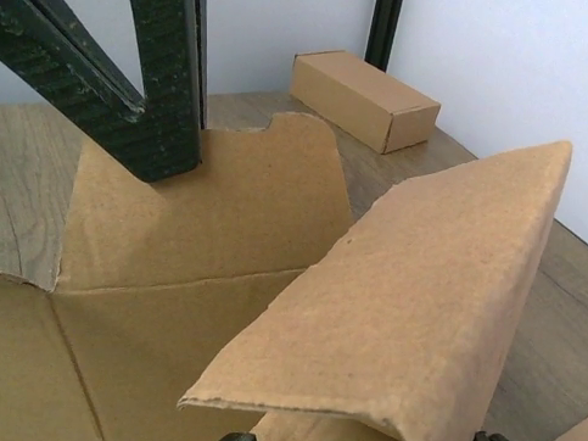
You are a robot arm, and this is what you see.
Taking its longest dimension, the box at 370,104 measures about 20.0 centimetres.
